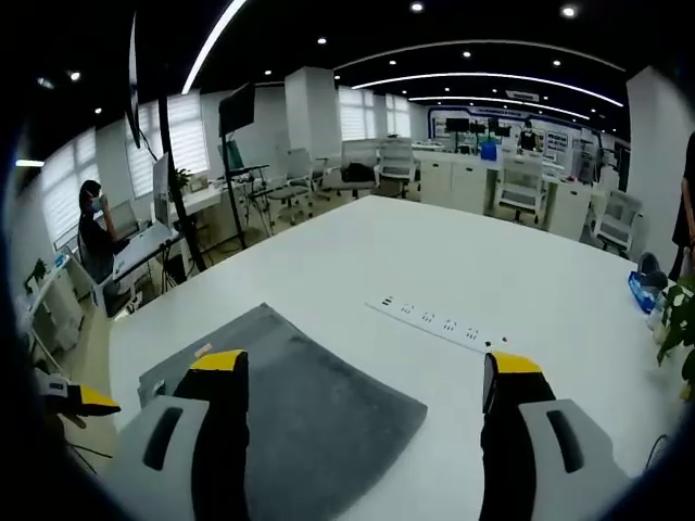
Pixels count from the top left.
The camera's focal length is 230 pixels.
**Question:** Tell me which of the spot at [323, 207] and the spot at [533, 143] sits nearer to the lens.
**Answer:** The spot at [323, 207].

**Question:** Tell me which of the spot at [510, 152] and the spot at [326, 356] sits nearer to the lens.
**Answer:** The spot at [326, 356].

**Question:** Tell me which of the spot at [453, 187] and the spot at [531, 117] sits nearer to the lens.
**Answer:** The spot at [453, 187].

**Question:** If you stretched a string from the spot at [531, 117] straight to the spot at [453, 187], how long would it be, in m?
**Answer:** 5.22 metres.

